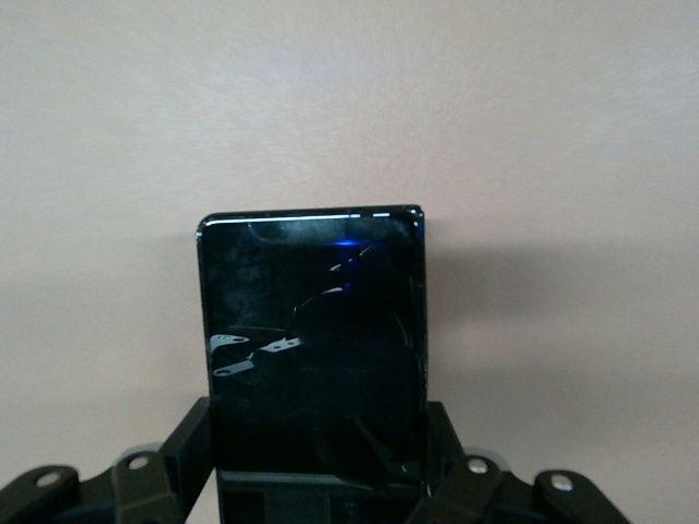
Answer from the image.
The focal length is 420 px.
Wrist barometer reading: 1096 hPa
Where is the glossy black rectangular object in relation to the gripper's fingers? It is between the two black gripper fingers.
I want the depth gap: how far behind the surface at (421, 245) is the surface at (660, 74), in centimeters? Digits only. 3.6
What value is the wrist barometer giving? 1096 hPa
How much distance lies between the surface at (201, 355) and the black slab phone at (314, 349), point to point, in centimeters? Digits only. 7.0
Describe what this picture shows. A glossy black rectangular device that looks like a phone is held upright between two black gripper fingers in front of a plain pale surface.
